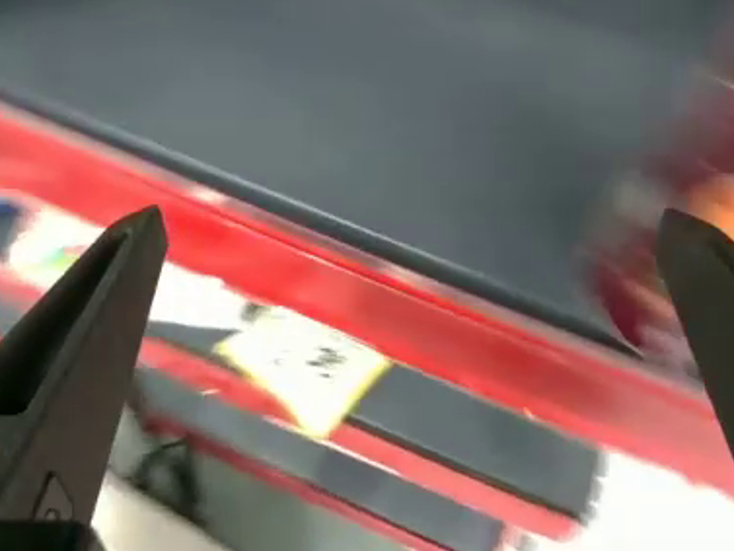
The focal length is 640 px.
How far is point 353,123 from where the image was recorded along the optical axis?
0.783 feet

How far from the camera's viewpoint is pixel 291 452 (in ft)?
3.246

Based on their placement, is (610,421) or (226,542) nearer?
(610,421)

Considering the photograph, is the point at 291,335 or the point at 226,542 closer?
the point at 291,335

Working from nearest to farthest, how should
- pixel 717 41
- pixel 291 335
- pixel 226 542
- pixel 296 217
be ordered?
pixel 296 217 < pixel 717 41 < pixel 291 335 < pixel 226 542

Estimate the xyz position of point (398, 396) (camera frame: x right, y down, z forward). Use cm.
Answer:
(2.9, 11.7, 62.1)

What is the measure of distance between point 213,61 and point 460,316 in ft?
0.455

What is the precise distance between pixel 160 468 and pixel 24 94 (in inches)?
36.71

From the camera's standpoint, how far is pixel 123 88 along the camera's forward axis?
0.241 meters

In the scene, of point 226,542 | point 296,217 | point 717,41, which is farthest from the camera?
point 226,542

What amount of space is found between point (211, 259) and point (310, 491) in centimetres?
81.2

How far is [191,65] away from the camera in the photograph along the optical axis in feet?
0.813

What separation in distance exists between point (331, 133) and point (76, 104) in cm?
9.7

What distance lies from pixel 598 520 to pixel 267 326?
0.357 m

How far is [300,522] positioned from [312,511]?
0.026 m

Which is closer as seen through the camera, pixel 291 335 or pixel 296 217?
pixel 296 217

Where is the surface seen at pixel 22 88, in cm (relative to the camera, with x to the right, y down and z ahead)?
(-13.2, -7.2, 23.9)

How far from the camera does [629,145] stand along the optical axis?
242mm

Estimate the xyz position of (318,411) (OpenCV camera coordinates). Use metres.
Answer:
(-0.046, 0.126, 0.595)

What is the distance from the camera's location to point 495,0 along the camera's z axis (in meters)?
0.272

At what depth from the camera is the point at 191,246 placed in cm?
24.0

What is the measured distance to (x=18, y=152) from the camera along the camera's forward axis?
9.54 inches

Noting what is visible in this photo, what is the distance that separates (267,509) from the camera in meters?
1.051
